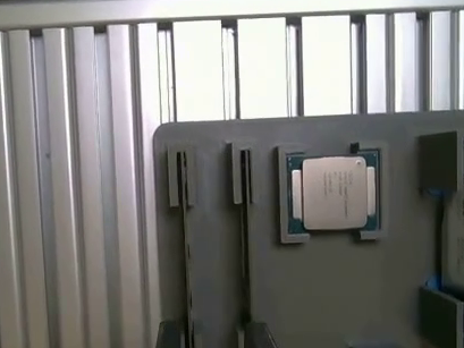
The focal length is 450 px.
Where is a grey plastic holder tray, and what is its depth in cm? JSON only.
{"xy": [336, 290], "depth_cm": 27.7}
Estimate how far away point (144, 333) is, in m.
0.29
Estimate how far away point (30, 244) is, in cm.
28.8
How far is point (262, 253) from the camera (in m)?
0.28
